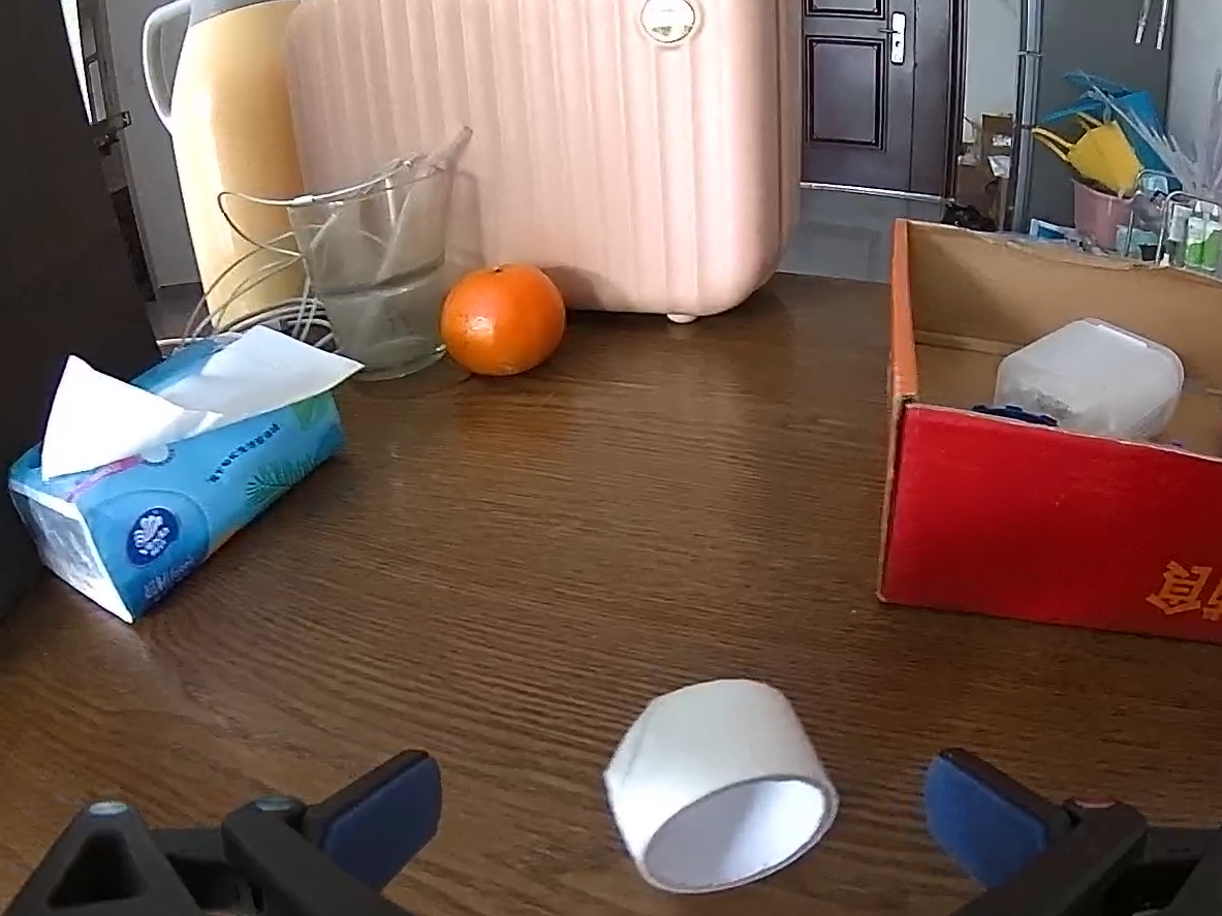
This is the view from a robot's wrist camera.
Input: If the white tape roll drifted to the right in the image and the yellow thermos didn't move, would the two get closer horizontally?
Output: No
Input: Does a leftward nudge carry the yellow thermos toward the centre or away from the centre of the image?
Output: Away from the centre
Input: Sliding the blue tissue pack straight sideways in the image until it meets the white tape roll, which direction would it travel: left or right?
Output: Right
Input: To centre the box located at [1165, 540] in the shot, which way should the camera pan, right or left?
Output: Right
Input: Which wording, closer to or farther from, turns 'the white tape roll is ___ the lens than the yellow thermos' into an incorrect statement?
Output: Farther from
